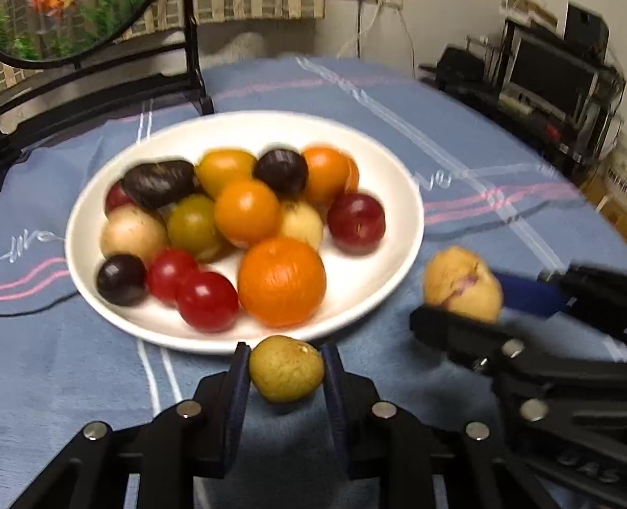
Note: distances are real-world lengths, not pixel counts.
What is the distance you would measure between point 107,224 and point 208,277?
0.081 meters

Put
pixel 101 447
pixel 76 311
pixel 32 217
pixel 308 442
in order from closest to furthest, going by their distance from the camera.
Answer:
1. pixel 101 447
2. pixel 308 442
3. pixel 76 311
4. pixel 32 217

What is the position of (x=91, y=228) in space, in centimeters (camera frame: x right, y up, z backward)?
(-15.9, 2.1, -18.5)

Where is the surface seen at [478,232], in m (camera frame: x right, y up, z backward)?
(0.140, 0.020, -0.240)

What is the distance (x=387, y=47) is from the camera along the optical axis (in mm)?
1072

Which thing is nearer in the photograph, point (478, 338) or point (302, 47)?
point (478, 338)

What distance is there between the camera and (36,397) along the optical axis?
11.5 cm

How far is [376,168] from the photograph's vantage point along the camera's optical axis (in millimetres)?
255

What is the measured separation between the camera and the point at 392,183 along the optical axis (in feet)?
0.783

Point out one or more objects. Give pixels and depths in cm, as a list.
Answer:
- white plate (402, 212): 21.6 cm
- small yellow-green fruit (285, 367): 10.3 cm

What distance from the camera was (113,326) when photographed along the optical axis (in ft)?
0.492

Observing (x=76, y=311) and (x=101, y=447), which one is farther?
(x=76, y=311)

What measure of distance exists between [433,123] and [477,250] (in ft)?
0.777

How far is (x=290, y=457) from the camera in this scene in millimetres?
123

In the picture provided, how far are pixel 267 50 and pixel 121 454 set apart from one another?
3.907 feet

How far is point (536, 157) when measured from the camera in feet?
1.247

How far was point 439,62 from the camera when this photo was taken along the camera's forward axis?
1.039 metres

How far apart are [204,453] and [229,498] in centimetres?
7.6
